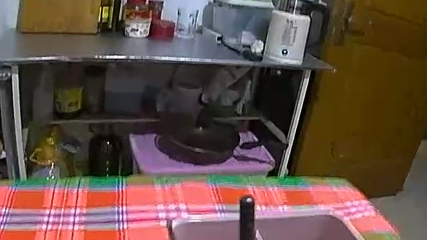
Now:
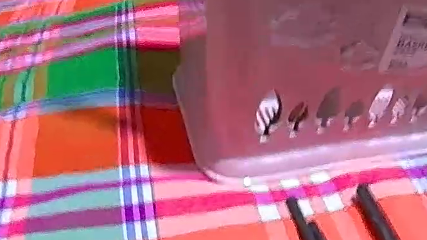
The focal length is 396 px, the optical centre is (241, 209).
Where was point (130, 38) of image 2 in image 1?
out of view
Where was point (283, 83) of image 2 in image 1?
out of view
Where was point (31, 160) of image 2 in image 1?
out of view
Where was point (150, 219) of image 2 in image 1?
out of view
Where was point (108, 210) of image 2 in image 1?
out of view
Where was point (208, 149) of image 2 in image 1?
out of view
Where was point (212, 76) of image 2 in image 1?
out of view
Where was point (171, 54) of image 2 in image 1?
out of view
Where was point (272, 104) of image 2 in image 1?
out of view
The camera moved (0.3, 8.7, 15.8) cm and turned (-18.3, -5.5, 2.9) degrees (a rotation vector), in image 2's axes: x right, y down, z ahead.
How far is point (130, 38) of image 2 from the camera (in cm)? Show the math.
In image 1: out of view, so can't triangulate
Depth ≈ 23.5 cm
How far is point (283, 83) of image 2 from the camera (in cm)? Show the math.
In image 1: out of view, so can't triangulate
Depth ≈ 14.6 cm
